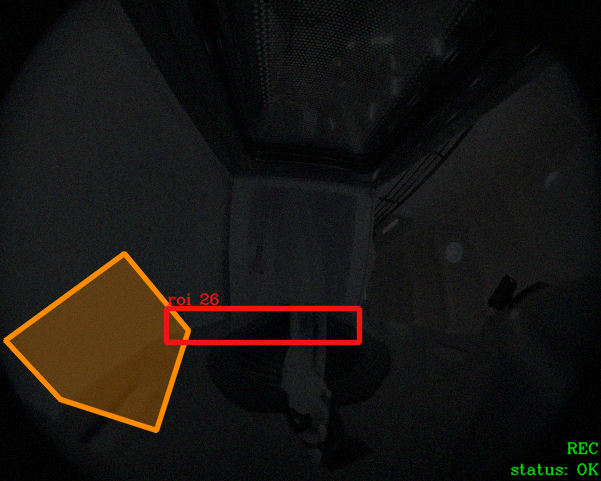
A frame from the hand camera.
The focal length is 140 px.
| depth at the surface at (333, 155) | 0.165 m. |
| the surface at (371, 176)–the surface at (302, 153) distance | 0.098 m. |
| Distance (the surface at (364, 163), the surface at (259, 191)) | 0.168 m. |
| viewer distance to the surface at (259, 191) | 0.231 m. |
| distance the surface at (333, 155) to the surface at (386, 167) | 0.069 m. |
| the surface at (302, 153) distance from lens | 0.164 m. |
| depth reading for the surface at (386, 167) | 0.148 m. |
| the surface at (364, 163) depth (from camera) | 0.166 m. |
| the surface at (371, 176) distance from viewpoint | 0.171 m. |
